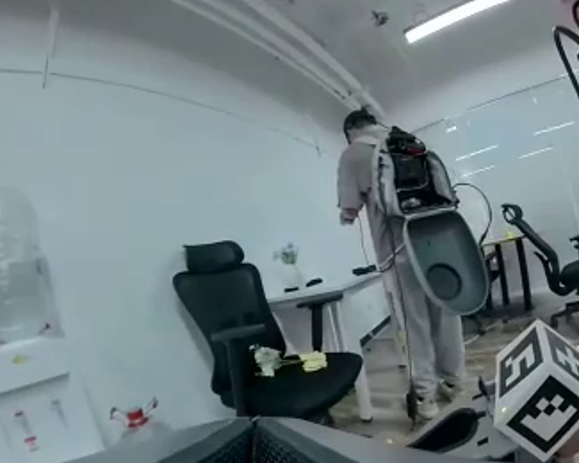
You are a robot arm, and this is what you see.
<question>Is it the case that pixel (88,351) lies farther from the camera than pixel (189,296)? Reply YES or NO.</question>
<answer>NO.</answer>
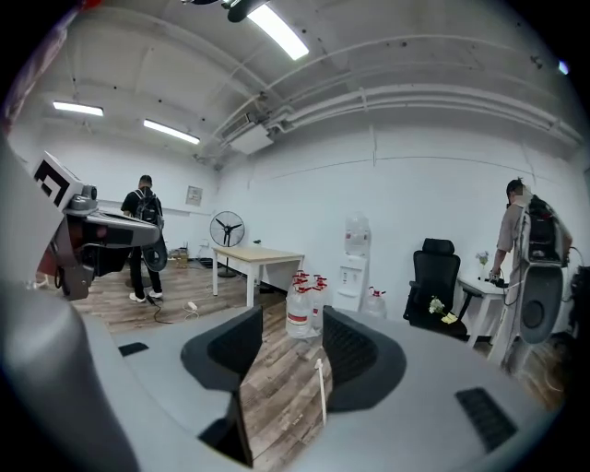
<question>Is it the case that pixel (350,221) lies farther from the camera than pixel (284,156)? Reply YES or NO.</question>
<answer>NO.</answer>
